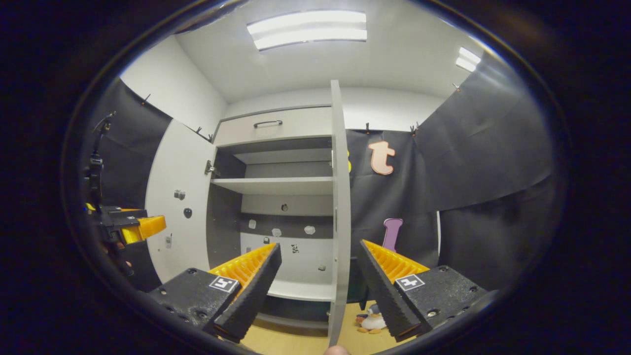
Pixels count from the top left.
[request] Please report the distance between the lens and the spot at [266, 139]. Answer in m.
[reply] Close to 0.49 meters.
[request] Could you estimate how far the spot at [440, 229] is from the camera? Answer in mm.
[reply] Around 695 millimeters.
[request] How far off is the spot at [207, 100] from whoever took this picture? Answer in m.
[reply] Its depth is about 1.47 meters.
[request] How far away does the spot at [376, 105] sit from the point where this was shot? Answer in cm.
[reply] 166 centimeters.
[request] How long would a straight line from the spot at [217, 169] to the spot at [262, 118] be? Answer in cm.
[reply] Roughly 28 centimeters.
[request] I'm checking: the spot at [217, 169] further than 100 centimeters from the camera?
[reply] no
